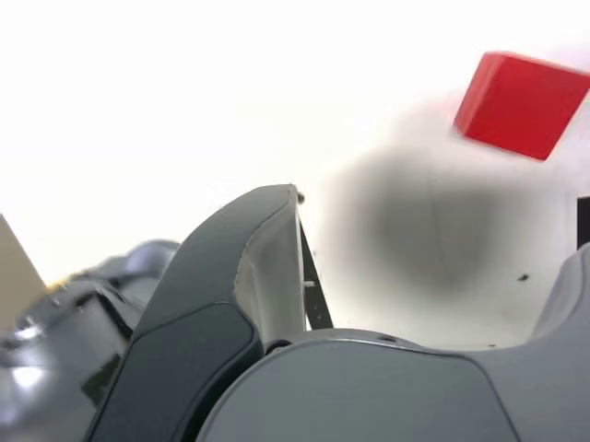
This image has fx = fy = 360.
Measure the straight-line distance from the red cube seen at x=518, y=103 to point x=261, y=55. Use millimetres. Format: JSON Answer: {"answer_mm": 146}
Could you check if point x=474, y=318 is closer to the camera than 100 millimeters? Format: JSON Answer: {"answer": false}
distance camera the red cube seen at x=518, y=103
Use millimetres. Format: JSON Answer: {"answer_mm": 161}
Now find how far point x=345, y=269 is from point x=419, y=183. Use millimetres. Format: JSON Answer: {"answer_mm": 85}
